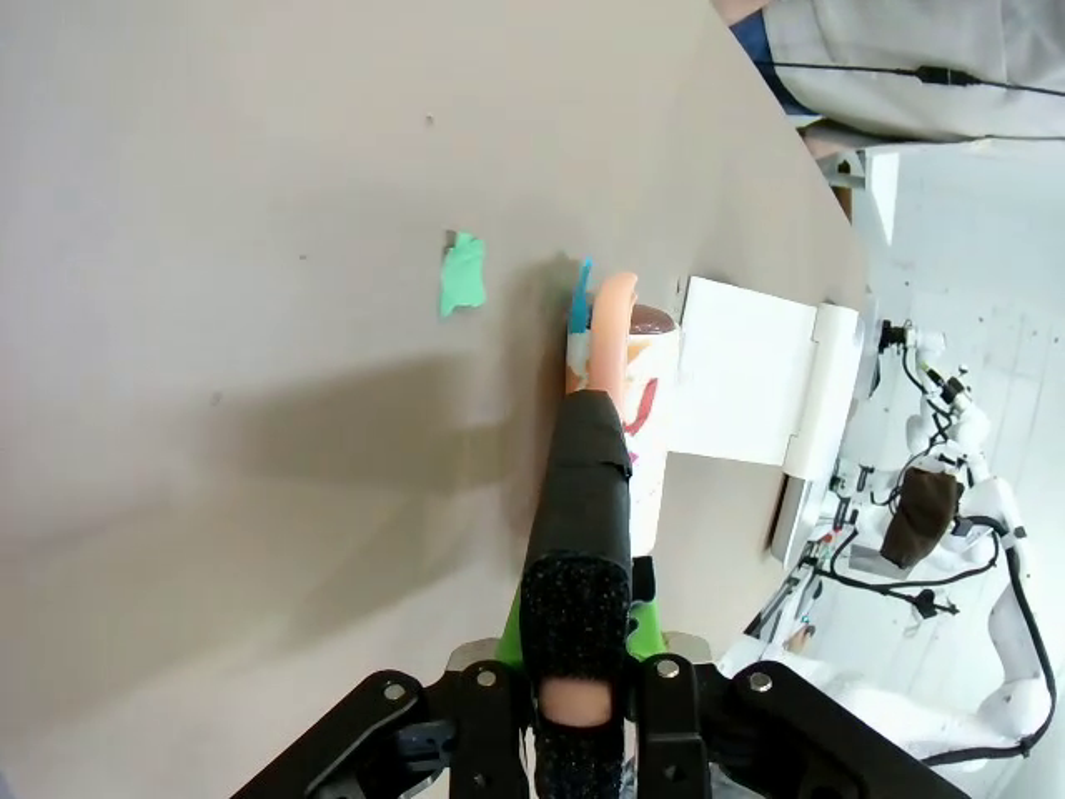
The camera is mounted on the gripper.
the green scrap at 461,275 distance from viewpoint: 18.9 cm
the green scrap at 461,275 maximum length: 2.5 cm
